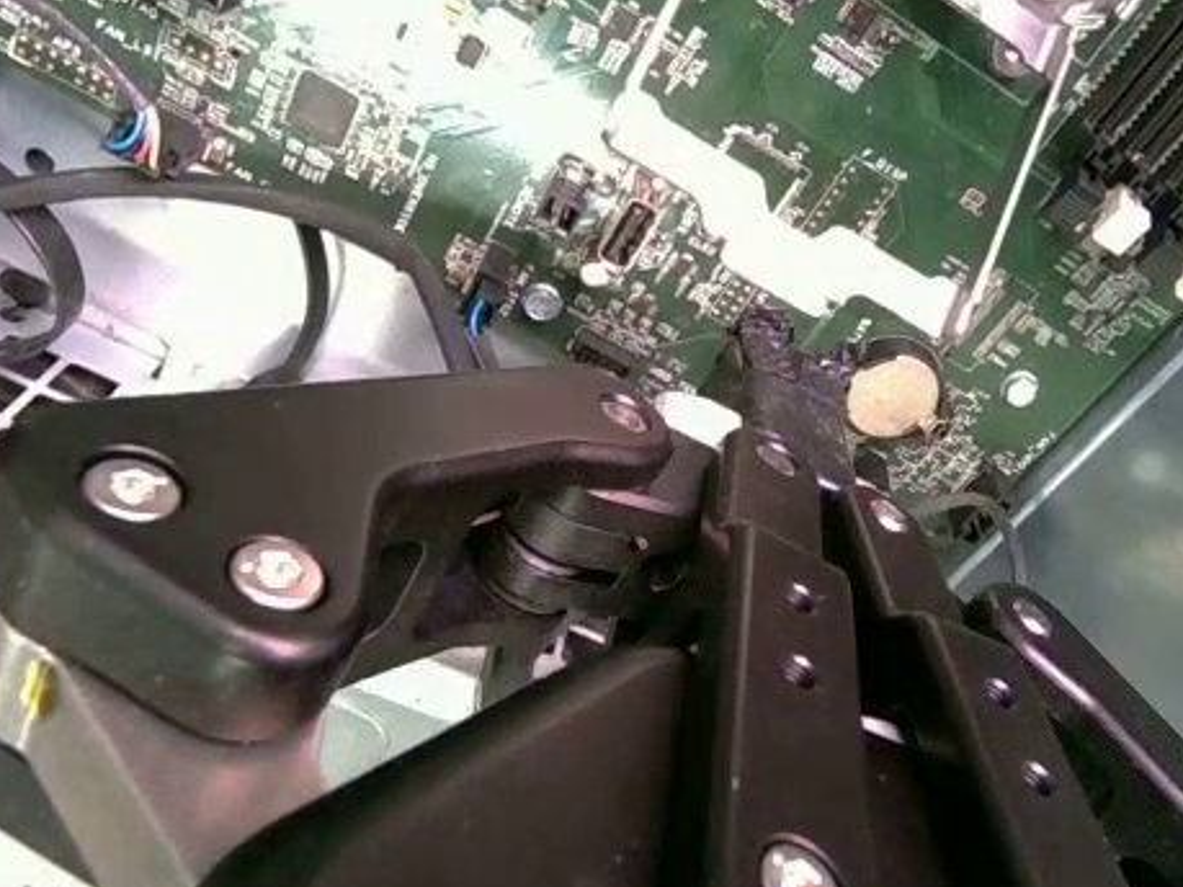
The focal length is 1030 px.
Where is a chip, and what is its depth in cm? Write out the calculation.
Location: (320, 112)
Endpoints: (291, 96), (351, 126)
Size in the image = √((351 - 291)² + (126 - 96)²) = 67 px
True size ≈ 1.2 cm
Depth = focal length · true size / size in the image = 1030 · 1.2 / 67 = 18.4 cm
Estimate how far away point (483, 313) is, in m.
0.205
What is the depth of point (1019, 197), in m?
0.191
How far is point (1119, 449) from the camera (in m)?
0.208
